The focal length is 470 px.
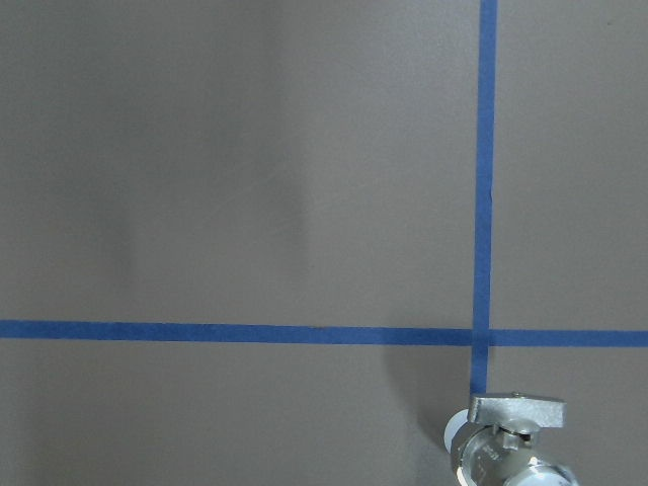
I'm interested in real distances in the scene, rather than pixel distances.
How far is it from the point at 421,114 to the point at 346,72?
4.9cm

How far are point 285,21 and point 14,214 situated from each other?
0.183m

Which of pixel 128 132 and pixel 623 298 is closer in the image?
pixel 128 132

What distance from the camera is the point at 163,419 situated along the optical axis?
266 mm

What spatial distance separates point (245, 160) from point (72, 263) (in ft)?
0.365

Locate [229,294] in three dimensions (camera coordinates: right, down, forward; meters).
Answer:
(-0.054, 0.028, 0.266)

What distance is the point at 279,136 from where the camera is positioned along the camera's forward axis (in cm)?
26.6

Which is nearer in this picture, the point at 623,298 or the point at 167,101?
the point at 167,101

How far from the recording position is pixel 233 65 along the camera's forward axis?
26.3 centimetres

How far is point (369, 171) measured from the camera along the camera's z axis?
0.270 meters

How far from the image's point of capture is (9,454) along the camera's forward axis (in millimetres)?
260

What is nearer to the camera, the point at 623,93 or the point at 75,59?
the point at 75,59

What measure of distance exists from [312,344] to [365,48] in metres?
0.172

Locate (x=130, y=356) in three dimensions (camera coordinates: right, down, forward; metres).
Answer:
(-0.109, 0.063, 0.263)

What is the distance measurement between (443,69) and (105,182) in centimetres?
20.2

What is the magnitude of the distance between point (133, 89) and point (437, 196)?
182 millimetres

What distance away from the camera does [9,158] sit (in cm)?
25.6

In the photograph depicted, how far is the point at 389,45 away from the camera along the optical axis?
0.881 feet

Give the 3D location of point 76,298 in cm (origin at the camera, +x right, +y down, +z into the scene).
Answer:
(-13.7, 2.9, 26.0)

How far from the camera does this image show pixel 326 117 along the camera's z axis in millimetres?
267

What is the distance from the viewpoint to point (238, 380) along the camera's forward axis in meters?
0.268
